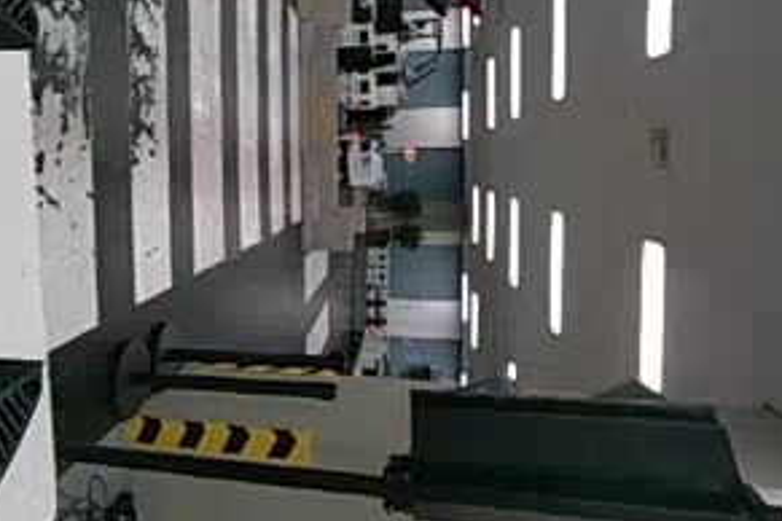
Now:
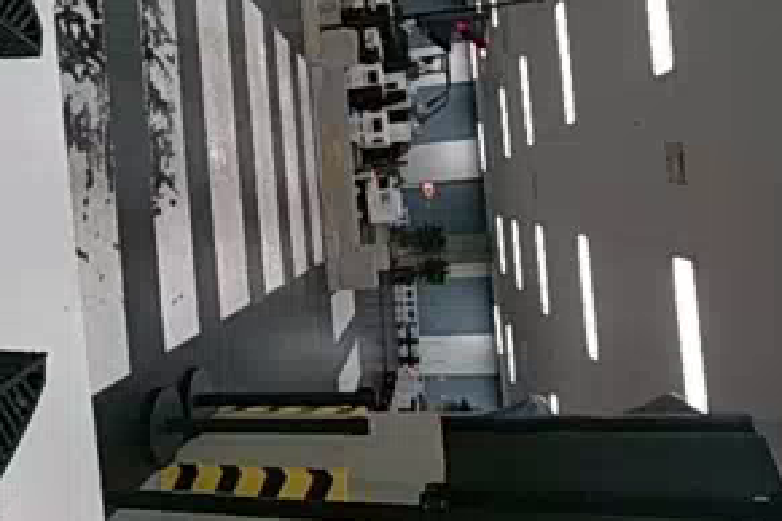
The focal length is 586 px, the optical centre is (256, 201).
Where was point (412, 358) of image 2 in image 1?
[379, 319]
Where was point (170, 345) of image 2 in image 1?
[141, 297]
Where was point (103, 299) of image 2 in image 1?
[74, 249]
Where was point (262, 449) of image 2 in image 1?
[227, 407]
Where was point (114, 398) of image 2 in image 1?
[79, 350]
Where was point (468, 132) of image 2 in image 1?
[454, 100]
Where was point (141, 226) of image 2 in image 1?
[116, 177]
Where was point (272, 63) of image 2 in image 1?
[263, 14]
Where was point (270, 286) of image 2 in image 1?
[245, 242]
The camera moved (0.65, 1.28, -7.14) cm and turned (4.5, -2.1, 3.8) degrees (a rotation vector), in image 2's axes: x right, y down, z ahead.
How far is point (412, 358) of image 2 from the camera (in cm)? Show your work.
In image 1: (379, 319)
Lens distortion: small
With the camera's turn undone = (379, 319) rotated by (-4.5, 2.1, -3.8) degrees = (413, 360)
Parallax in y = 360 - 358 = 2 px, too small to triangulate
Depth ≈ 1278.6 cm
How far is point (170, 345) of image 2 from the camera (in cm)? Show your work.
In image 1: (141, 297)
Lens distortion: small
With the camera's turn undone = (141, 297) rotated by (-4.5, 2.1, -3.8) degrees = (170, 351)
Parallax in y = 351 - 345 = 6 px, too small to triangulate
Depth ≈ 266.0 cm
